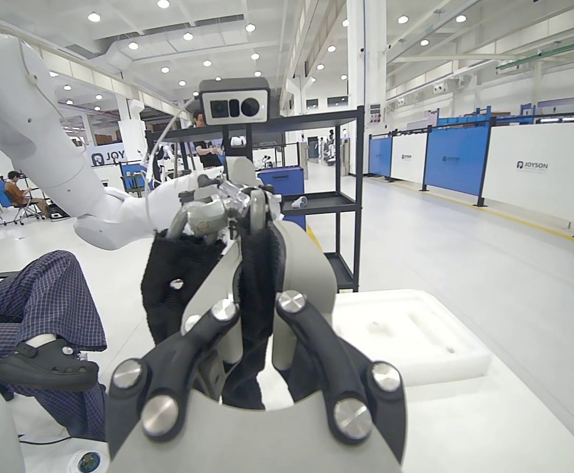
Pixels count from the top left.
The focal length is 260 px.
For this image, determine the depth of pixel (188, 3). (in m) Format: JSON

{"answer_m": 3.94}

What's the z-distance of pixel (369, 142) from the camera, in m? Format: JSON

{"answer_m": 5.54}

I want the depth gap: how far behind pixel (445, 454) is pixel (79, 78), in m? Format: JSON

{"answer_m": 3.94}

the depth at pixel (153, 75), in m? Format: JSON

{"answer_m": 5.43}

